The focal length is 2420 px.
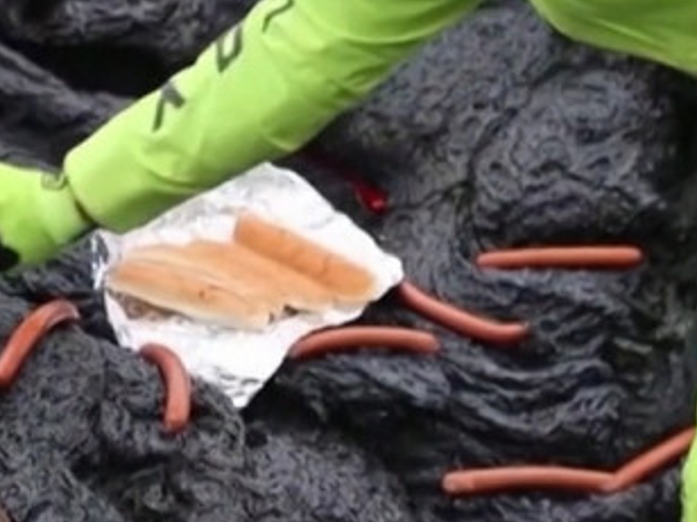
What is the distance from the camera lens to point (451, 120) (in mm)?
3365

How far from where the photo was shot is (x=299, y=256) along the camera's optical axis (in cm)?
319

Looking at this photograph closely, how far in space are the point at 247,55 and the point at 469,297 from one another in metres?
0.60

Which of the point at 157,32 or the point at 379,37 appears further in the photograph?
the point at 157,32

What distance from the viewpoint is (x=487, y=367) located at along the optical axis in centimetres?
313

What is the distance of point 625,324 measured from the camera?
10.6ft

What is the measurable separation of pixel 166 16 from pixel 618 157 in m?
0.69

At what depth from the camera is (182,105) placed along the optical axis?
2.77 metres

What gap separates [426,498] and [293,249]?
0.38 metres

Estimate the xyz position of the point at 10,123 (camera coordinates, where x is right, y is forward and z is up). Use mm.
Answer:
(-466, 3324, 190)

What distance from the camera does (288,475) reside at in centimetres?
288

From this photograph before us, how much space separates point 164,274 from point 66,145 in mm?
322

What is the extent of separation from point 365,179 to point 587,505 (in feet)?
1.96

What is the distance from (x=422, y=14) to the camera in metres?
2.70

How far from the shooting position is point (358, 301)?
124 inches

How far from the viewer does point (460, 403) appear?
122 inches

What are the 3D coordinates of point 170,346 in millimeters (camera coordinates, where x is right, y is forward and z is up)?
(-221, 3008, -107)

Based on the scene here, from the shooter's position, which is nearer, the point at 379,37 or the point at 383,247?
the point at 379,37

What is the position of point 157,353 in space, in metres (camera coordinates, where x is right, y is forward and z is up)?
(-0.23, 2.91, -0.11)

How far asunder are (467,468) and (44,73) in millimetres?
839
